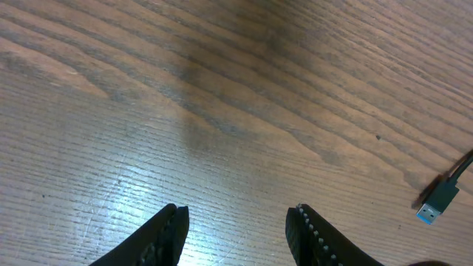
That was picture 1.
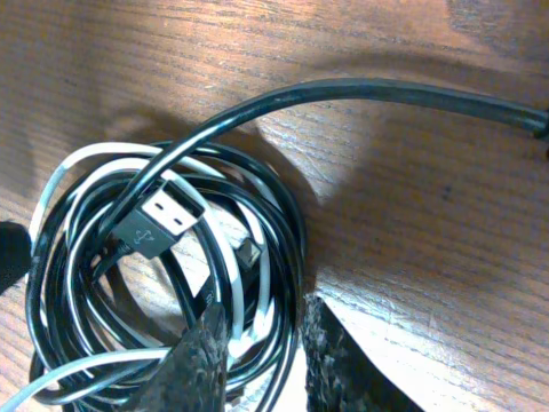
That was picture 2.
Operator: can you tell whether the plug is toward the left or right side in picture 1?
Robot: right
